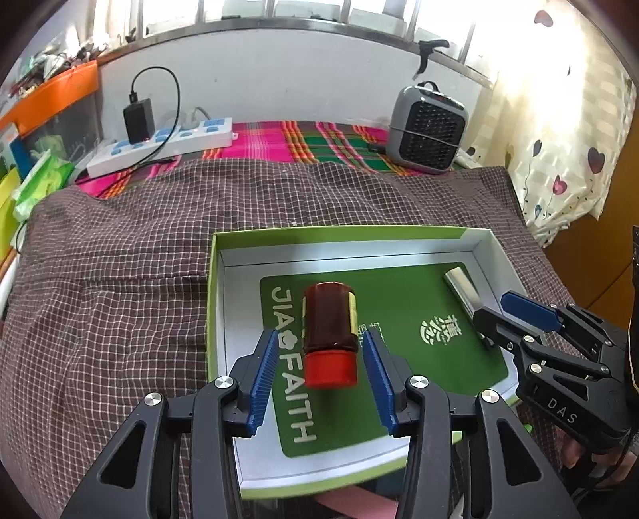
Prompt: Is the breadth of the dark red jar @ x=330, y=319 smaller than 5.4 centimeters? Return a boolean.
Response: True

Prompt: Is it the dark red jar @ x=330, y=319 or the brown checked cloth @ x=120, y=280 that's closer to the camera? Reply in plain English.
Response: The dark red jar @ x=330, y=319 and the brown checked cloth @ x=120, y=280 differ in depth, and the closer of them is the dark red jar.

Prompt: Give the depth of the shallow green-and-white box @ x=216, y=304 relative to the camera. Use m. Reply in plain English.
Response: The range from the camera to the shallow green-and-white box @ x=216, y=304 is 0.13 meters.

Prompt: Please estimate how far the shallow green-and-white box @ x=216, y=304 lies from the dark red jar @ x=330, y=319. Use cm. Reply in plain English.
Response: As the crow flies, the shallow green-and-white box @ x=216, y=304 to the dark red jar @ x=330, y=319 is 6 centimeters.

